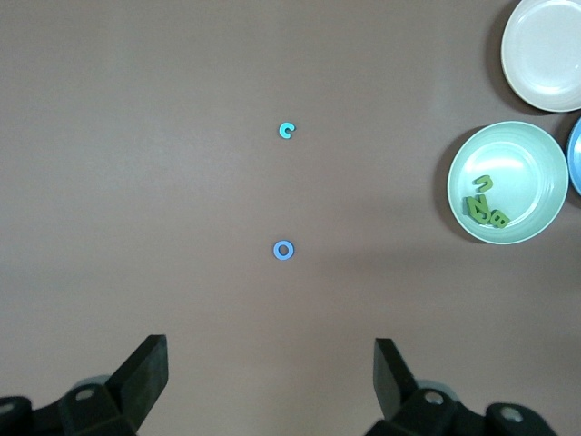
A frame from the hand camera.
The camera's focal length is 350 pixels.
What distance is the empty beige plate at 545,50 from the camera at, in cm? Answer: 56.0 centimetres
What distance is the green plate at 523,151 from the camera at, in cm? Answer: 57.8 centimetres
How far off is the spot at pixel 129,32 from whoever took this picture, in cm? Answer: 55.0 centimetres
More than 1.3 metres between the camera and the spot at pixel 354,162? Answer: no
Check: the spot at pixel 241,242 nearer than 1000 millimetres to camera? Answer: yes
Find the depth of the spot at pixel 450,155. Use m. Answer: 0.582 metres
